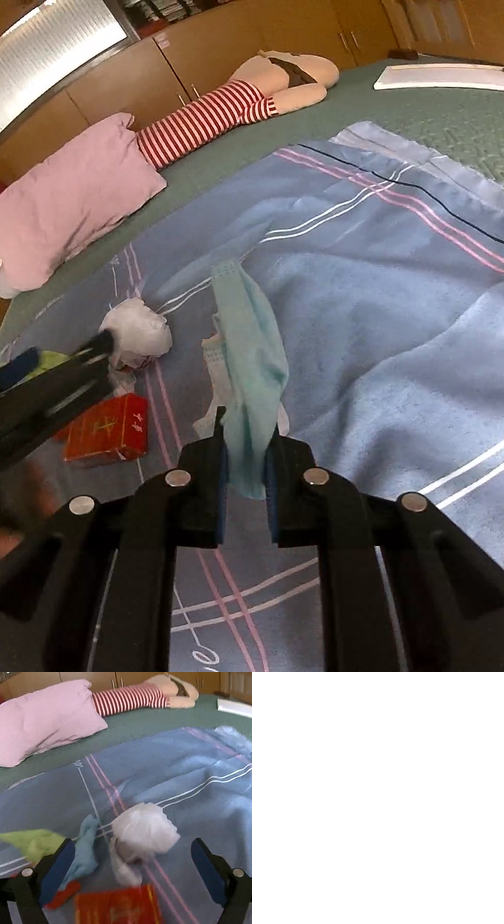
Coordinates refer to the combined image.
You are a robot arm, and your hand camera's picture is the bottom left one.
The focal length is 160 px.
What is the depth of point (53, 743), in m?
0.504
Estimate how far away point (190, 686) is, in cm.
77.3
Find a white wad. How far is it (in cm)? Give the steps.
Position in the image: (145, 835)
Opposite edges: (112, 821), (153, 857)
Apparent size = sqrt((153 - 112)**2 + (857 - 821)**2) = 55 px
True size ~ 6.0 cm
Distance = focal length * true size / apparent size = 160 * 6.0 / 55 = 17.5 cm
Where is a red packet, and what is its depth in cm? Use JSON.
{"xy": [116, 912], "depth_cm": 13.1}
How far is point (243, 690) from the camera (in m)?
0.919
